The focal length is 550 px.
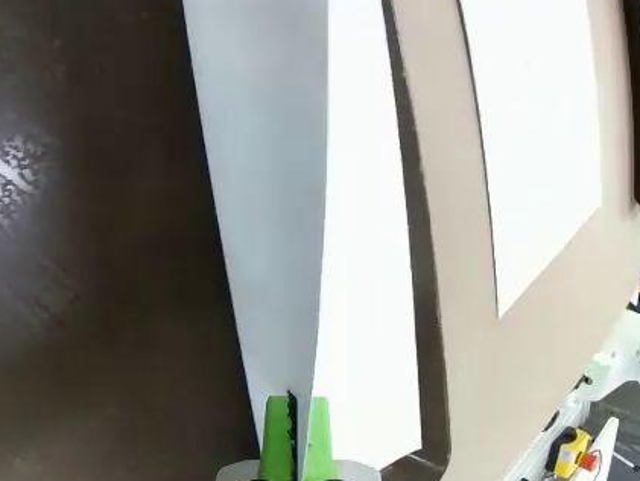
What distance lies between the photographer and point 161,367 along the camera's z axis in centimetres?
19.6

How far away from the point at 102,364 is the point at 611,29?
53.7 centimetres

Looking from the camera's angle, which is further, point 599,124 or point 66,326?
point 599,124

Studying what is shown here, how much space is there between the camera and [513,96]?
1.128 ft

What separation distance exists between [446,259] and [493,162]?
0.073 metres

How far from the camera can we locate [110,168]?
0.169m

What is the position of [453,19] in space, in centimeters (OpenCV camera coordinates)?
(7.6, -12.4, 28.7)

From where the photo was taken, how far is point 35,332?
0.524ft

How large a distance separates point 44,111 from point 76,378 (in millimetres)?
90

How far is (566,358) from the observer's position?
0.514m

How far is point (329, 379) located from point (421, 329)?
8.1cm

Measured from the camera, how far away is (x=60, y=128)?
15.5 cm

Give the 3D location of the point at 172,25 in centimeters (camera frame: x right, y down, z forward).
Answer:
(-4.9, -7.4, 17.4)

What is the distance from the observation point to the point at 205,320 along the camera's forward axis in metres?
0.206

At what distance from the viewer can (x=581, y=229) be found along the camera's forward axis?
474 millimetres

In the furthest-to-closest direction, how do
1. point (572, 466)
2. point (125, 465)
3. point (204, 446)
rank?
1. point (572, 466)
2. point (204, 446)
3. point (125, 465)

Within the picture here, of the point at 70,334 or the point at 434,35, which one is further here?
the point at 434,35

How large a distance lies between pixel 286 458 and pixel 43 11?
144 mm

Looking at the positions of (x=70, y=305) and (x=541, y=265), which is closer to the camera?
(x=70, y=305)

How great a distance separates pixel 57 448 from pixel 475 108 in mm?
280

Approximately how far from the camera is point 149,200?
7.14 inches

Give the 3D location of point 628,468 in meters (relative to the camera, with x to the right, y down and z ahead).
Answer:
(1.881, 1.334, 2.744)

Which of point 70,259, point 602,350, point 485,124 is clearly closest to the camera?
point 70,259
